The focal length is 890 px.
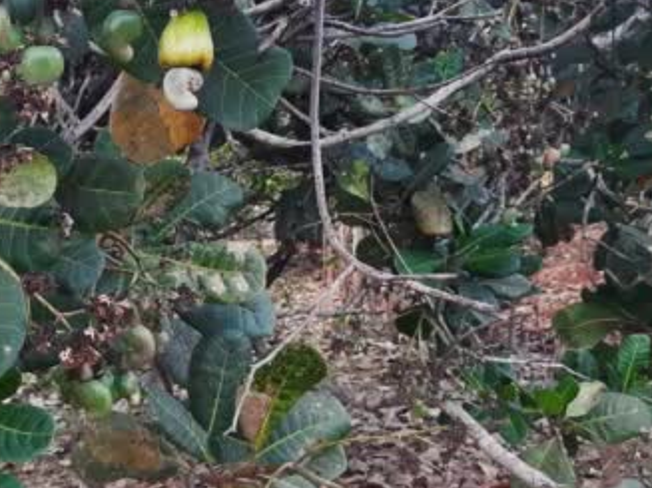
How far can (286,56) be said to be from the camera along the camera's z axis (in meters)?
0.98

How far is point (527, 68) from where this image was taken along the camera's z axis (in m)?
1.98

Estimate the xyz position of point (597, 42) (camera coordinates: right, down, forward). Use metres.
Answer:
(0.58, -0.43, 2.01)

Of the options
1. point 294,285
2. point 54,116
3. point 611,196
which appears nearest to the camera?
point 54,116

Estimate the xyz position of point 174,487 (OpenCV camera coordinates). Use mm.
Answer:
(-486, 782, 2806)

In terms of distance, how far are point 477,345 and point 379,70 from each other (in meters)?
0.56

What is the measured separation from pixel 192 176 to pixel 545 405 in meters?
0.67

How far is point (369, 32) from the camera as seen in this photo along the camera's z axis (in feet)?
4.30

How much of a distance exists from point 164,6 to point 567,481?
0.96 metres

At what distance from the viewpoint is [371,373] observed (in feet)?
12.4

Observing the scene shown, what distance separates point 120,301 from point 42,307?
7 cm

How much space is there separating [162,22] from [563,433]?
95 cm

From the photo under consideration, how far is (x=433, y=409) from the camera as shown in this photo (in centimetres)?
183

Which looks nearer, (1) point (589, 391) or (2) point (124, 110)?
(2) point (124, 110)

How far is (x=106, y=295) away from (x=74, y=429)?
7.3 inches

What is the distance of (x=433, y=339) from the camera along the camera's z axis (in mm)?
1794

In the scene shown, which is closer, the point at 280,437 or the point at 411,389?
the point at 280,437

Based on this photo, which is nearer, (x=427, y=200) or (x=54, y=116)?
(x=54, y=116)

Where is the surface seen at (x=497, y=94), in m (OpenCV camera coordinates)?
(0.35, -0.31, 1.89)

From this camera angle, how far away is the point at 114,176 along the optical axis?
0.81 metres

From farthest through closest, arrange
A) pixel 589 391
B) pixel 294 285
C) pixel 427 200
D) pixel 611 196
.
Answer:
pixel 294 285 > pixel 611 196 > pixel 427 200 > pixel 589 391

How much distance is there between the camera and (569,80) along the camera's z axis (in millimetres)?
2098

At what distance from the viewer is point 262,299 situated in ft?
3.64
